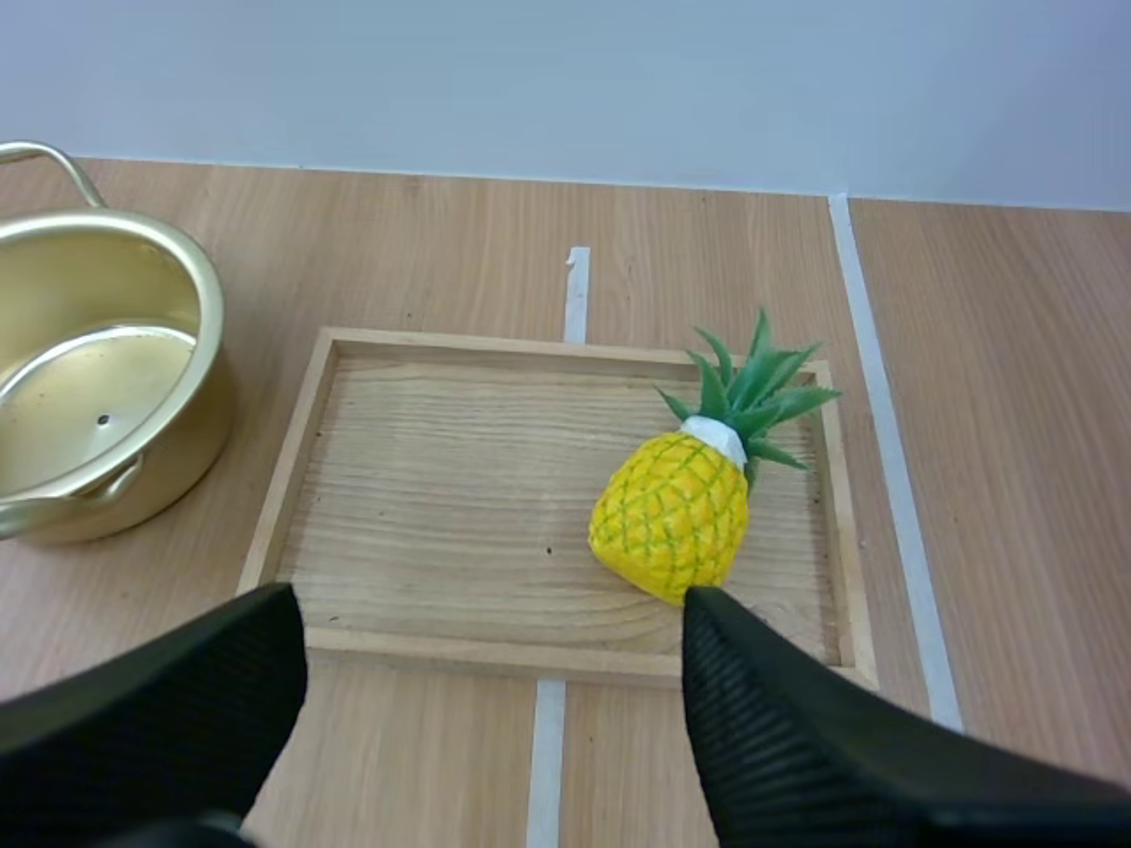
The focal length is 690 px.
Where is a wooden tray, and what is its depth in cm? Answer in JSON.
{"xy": [449, 460], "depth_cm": 33.1}
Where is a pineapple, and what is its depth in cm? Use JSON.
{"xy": [668, 520], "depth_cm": 25.6}
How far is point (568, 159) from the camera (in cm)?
43.2
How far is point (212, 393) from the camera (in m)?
0.313
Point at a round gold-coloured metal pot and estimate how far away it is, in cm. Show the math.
Pixel: (115, 380)
Opposite edges: (116, 211), (116, 530)
Span in the image = 530 - 211 = 319 px
Real span ≈ 14.9 cm
Distance = focal length * real span / span in the image = 690 * 14.9 / 319 = 32.2 cm
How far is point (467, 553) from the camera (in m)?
0.308
